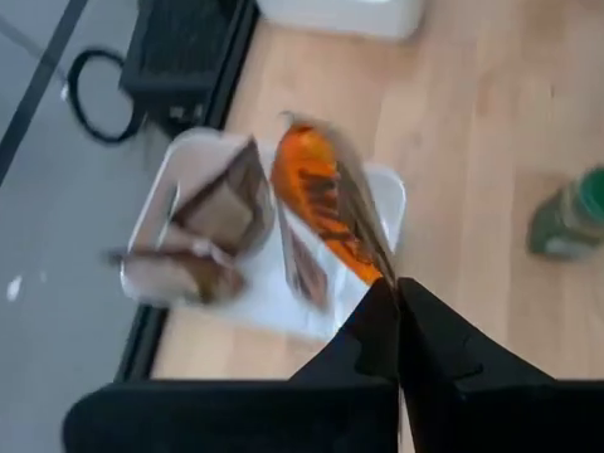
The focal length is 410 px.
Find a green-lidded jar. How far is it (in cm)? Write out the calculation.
Pixel: (579, 219)
Edges: (566, 187), (602, 243)
Apparent size = √((602 - 566)² + (243 - 187)²) = 67 px
Real size ≈ 4.8 cm
Depth = focal length · real size / apparent size = 410 · 4.8 / 67 = 29.4 cm
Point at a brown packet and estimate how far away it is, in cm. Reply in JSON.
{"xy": [174, 274], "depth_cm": 29.3}
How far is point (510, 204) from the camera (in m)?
0.389
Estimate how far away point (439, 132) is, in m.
0.415
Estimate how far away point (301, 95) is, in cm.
43.5
